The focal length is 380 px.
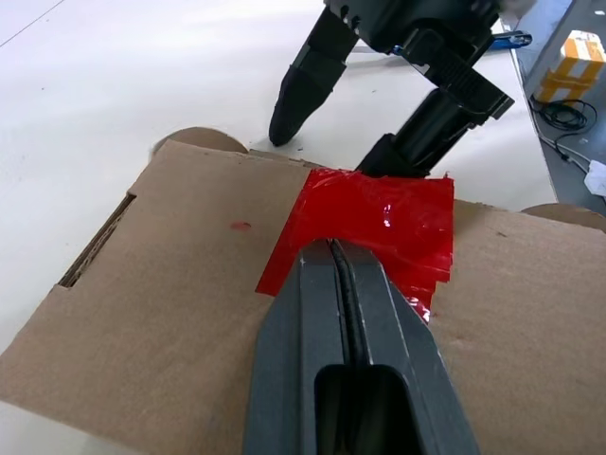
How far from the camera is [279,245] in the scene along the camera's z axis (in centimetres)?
11.4

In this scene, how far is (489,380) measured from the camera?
90 mm

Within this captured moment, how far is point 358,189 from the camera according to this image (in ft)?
0.43

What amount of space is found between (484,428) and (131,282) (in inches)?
3.80

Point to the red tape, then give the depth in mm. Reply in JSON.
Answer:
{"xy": [379, 227], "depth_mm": 120}

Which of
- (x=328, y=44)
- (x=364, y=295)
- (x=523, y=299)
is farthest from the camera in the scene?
(x=328, y=44)

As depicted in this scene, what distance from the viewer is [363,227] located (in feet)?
0.39

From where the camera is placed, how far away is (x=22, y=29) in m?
0.34

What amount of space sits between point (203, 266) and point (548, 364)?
0.10 metres

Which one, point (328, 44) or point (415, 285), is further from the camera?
point (328, 44)

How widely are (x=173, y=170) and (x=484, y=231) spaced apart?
0.11 metres

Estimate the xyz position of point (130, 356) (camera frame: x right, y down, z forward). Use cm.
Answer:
(-4.3, 3.2, 9.2)

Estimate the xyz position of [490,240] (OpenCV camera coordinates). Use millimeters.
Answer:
(58, 4, 116)

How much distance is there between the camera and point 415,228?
0.384 ft

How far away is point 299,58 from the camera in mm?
185

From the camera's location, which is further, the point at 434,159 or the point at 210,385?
the point at 434,159

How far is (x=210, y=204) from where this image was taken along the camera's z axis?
0.12 m
